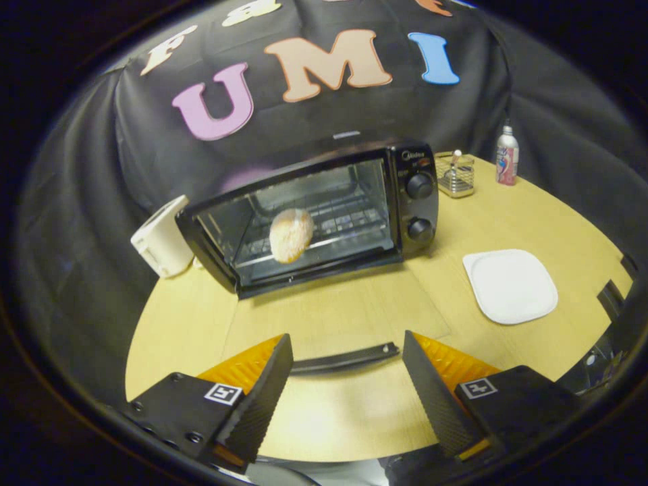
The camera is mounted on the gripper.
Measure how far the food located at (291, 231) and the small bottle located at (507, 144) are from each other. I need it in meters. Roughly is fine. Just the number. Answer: 0.61
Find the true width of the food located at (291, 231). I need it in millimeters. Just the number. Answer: 55
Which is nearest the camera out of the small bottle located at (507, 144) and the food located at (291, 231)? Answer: food
